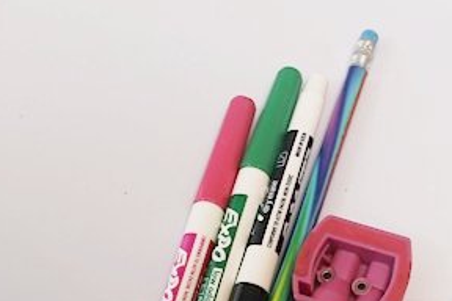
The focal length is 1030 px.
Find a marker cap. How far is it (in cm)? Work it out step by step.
Location: (226, 152)
Edges: (209, 201), (245, 97)
Size in pixels = sqrt((245 - 209)**2 + (201 - 97)**2) = 110 px
Real size ~ 4.0 cm
Distance = focal length * real size / size in pixels = 1030 * 4.0 / 110 = 37.5 cm
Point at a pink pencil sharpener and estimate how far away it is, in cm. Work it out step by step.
Location: (352, 276)
Edges: (294, 275), (408, 278)
Size in pixels = sqrt((408 - 294)**2 + (278 - 275)**2) = 114 px
Real size ~ 4.0 cm
Distance = focal length * real size / size in pixels = 1030 * 4.0 / 114 = 36.1 cm
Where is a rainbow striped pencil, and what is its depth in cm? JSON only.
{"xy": [287, 261], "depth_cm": 36.3}
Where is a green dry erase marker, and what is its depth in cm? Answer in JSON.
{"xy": [233, 240], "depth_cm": 36.5}
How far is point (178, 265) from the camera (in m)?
0.36
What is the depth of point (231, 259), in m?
0.36
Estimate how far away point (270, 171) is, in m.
0.38
